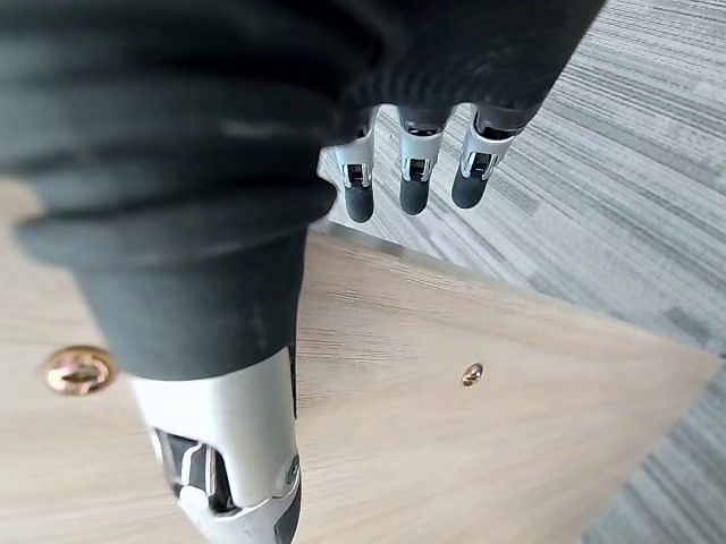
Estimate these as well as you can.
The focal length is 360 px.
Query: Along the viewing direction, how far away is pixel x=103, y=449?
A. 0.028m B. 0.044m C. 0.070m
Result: C
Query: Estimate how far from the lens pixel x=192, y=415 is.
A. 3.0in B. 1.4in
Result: A
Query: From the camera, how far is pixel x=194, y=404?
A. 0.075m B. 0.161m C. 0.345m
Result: A
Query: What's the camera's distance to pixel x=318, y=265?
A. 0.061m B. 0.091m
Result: B
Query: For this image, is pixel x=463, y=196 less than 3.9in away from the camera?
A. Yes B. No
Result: B
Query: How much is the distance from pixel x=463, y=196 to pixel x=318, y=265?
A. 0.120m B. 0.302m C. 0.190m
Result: A
